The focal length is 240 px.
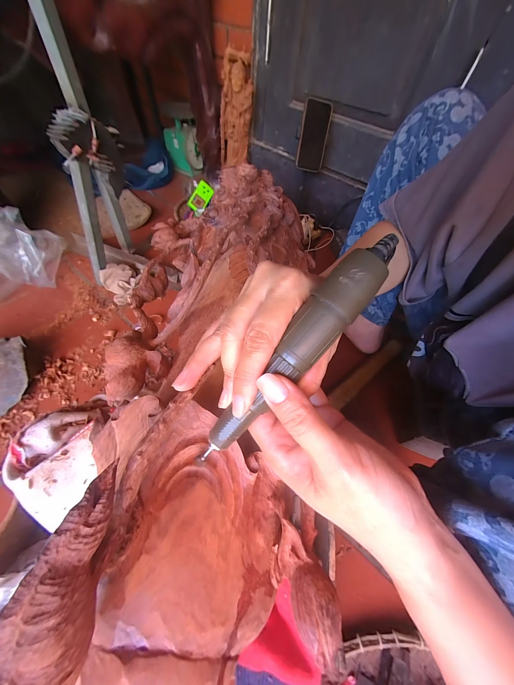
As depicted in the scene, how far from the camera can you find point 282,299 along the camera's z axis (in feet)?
0.450

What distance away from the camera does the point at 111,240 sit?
0.722 m

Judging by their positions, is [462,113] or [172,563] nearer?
[172,563]

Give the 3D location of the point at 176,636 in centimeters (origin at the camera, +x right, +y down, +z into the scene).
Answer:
(-4.0, 14.5, 11.8)

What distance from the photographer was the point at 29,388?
46.2 centimetres

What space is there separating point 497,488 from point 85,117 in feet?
2.322

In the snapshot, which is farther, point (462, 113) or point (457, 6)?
point (457, 6)

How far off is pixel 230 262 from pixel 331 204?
0.648 m

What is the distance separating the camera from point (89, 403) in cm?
35.1

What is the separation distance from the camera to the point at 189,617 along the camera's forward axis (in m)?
0.123

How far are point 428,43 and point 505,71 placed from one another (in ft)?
0.516

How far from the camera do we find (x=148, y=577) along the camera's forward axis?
0.124m

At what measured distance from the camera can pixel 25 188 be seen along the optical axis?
29.73 inches

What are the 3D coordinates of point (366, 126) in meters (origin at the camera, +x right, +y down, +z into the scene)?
(0.291, -0.575, 0.637)

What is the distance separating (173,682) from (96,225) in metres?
0.677

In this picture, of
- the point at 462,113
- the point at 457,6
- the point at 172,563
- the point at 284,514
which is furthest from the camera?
the point at 457,6

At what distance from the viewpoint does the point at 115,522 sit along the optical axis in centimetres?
12.5

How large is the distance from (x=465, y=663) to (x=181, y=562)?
152mm

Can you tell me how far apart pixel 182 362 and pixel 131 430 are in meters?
0.085

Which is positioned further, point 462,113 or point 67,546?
point 462,113

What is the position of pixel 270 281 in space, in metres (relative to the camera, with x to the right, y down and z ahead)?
(0.008, -0.038, 0.148)

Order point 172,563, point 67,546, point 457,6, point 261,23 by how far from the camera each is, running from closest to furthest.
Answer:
point 67,546
point 172,563
point 457,6
point 261,23

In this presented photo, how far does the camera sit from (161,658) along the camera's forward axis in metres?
0.113
